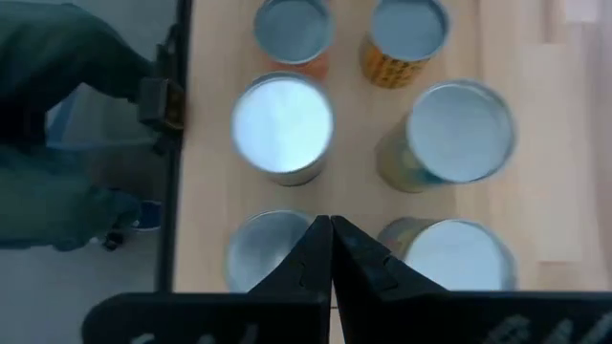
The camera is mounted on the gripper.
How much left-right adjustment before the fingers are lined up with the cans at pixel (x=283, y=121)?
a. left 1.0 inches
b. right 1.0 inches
a.
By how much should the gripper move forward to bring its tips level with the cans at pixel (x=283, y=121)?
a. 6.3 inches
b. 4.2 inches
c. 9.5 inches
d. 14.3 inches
b.
